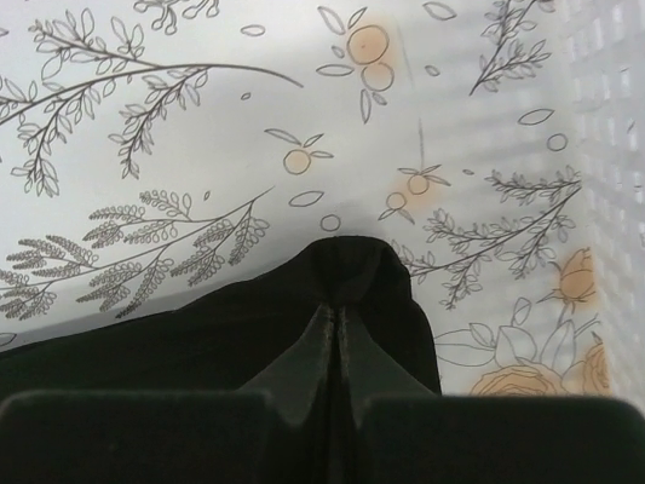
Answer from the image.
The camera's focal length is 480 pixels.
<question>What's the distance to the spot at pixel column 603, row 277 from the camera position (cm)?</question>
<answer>15.8 centimeters</answer>
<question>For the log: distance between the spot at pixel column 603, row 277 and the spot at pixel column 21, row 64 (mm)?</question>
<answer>200 millimeters</answer>
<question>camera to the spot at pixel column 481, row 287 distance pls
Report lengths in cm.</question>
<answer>16.3 centimeters</answer>
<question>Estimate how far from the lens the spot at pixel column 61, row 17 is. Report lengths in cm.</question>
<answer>14.7 centimeters</answer>
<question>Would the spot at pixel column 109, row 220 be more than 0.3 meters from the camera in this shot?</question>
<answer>No</answer>
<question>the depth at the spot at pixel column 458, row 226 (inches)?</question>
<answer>6.2 inches</answer>
